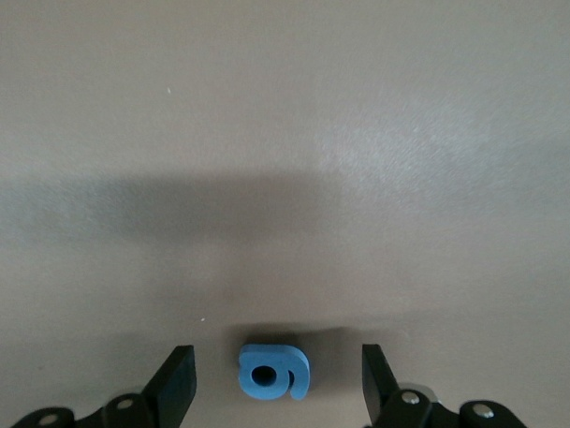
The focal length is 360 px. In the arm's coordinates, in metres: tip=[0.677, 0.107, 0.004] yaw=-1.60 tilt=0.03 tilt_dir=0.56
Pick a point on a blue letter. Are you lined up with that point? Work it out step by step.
Blue letter: at (272, 372)
Spot straight below the gripper: (277, 358)
Error right in the image ≈ -0.003 m
Error up in the image ≈ -0.007 m
Image right, in the arm's axes = (cos(yaw), sin(yaw)) = (cos(-1.60), sin(-1.60)) = (-0.029, -1.000)
Image up, in the arm's axes = (-sin(yaw), cos(yaw)) = (1.000, -0.029)
Move = error right · image right + error up · image up = -0.003 · (-0.029, -1.000) + (-0.007) · (1.000, -0.029) = (-0.007, 0.003) m
Goal = tip + move = (0.677, 0.107) + (-0.007, 0.003) = (0.670, 0.110) m
Length of the move = √((-0.007)² + 0.003²) = 0.008 m
Lined up (within 0.02 m)? 0.008 < 0.02, so yes
